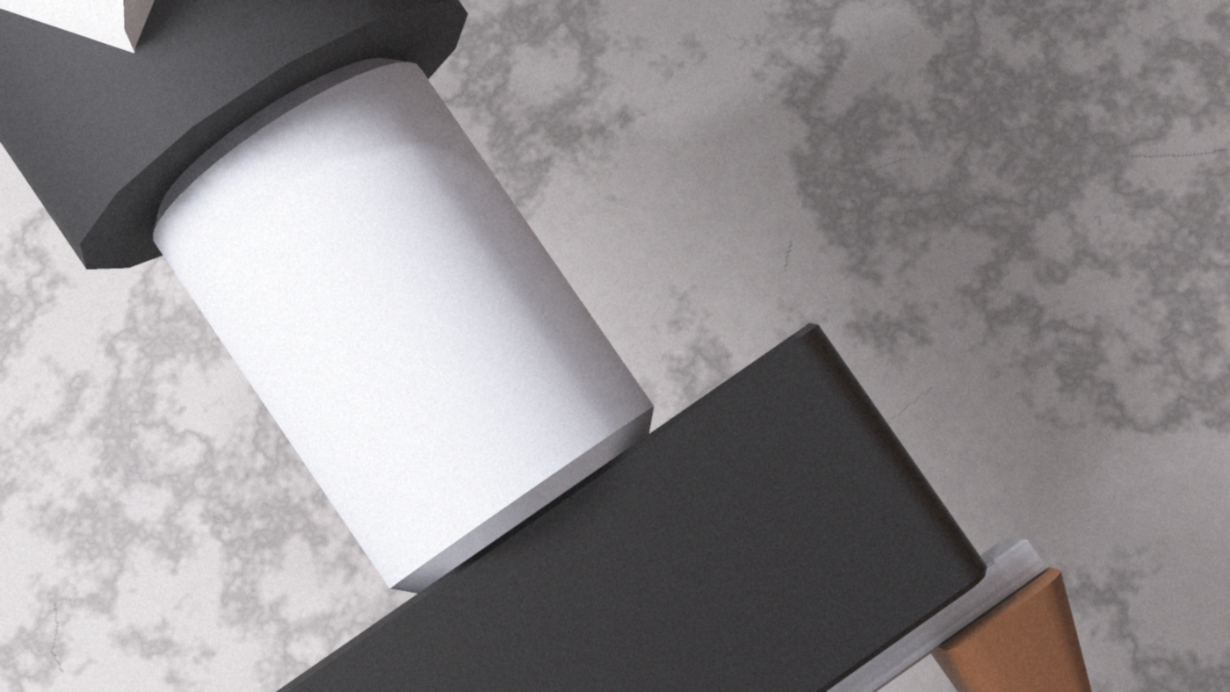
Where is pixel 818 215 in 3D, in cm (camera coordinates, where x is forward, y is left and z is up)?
(44.9, -4.8, 3.1)

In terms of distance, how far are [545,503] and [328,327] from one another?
40 millimetres

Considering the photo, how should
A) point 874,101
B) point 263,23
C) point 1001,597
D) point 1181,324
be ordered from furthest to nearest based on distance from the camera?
1. point 874,101
2. point 1181,324
3. point 1001,597
4. point 263,23

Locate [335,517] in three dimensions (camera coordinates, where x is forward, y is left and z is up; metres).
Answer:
(0.446, 0.065, -0.040)

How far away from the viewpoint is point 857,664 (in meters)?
0.274

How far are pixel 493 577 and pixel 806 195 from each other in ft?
0.657

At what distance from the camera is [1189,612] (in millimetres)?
408

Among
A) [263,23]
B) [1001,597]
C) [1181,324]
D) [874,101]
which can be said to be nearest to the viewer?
[263,23]

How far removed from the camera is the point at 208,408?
460 mm

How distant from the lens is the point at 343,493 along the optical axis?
0.279 metres

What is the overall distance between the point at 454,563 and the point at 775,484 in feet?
0.155

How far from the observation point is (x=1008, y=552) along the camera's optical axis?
28.7cm

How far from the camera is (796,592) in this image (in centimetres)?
27.5

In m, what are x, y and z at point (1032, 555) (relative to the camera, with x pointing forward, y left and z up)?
(0.287, -0.063, -0.031)

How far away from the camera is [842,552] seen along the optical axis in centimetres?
27.5

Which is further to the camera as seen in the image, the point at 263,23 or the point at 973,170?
the point at 973,170

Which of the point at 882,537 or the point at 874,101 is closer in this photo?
the point at 882,537

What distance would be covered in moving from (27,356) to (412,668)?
9.25 inches

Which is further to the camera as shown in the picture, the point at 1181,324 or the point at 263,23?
the point at 1181,324

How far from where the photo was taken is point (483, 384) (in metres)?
0.269

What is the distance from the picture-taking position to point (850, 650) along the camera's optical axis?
274 millimetres

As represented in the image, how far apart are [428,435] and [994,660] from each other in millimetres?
88

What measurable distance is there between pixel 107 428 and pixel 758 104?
0.175m
